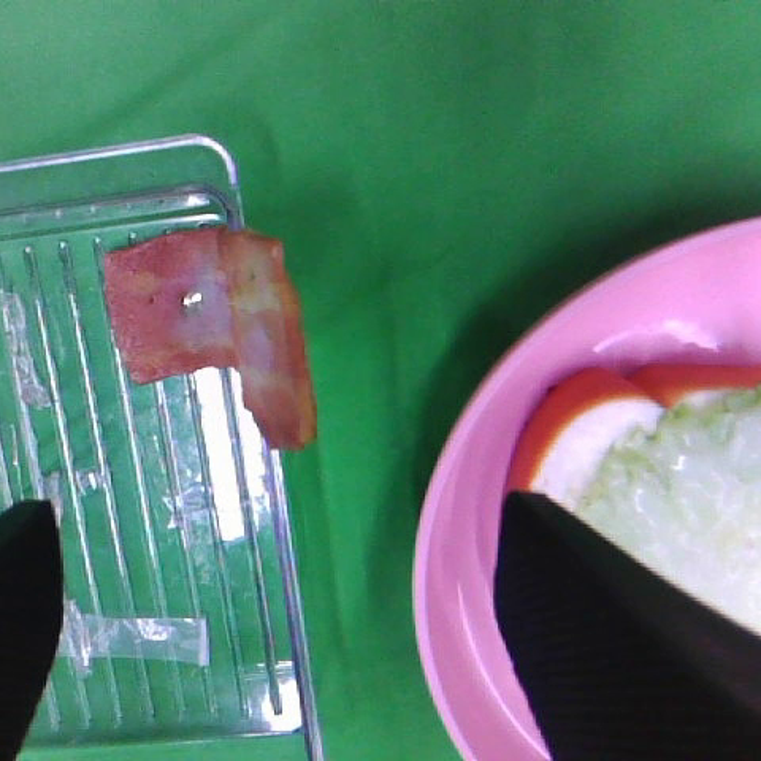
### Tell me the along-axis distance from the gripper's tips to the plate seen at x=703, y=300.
Roughly 104 mm.

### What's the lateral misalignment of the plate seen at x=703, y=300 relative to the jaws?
119 mm to the right.

